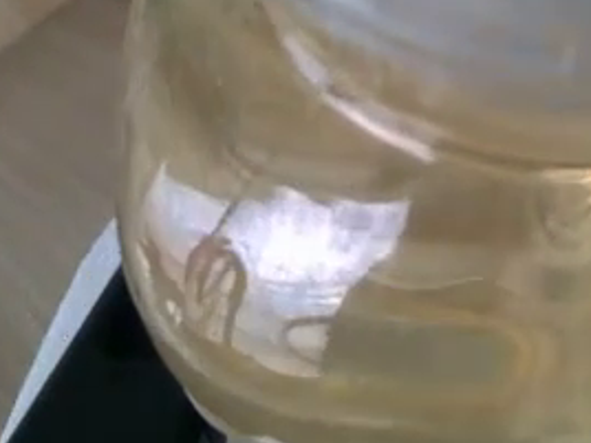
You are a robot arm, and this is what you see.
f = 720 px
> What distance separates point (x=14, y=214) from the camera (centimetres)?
58.9cm
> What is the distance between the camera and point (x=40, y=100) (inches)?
26.9in
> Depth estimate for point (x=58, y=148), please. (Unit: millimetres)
625mm
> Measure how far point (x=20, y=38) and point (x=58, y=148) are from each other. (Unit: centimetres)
16.8cm
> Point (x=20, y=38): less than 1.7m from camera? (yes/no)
yes
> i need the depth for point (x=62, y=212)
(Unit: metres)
0.571m
